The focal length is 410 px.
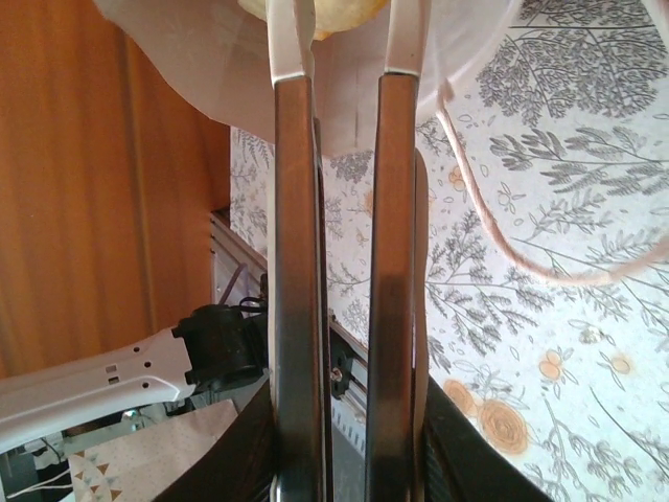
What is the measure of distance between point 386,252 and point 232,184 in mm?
589

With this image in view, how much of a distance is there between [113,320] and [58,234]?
0.594 ft

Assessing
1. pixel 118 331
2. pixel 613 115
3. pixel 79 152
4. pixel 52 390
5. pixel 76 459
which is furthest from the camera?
pixel 118 331

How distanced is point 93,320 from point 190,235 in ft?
0.70

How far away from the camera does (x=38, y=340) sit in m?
0.64

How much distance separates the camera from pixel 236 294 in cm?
67.0

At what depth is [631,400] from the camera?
22.1cm

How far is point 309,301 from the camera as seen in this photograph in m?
0.08

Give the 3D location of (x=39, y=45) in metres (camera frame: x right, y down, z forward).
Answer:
(-0.363, -0.256, 0.493)

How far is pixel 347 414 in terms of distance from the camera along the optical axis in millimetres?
453

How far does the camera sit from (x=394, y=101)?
0.08 meters

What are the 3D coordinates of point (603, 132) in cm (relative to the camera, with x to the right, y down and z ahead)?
(14.0, -6.4, 21.0)

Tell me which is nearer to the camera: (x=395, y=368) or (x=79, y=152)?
(x=395, y=368)

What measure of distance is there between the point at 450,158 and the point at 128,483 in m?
0.67

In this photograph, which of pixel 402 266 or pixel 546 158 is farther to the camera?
pixel 546 158

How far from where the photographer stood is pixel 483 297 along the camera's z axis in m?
0.29

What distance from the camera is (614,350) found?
22.4 cm
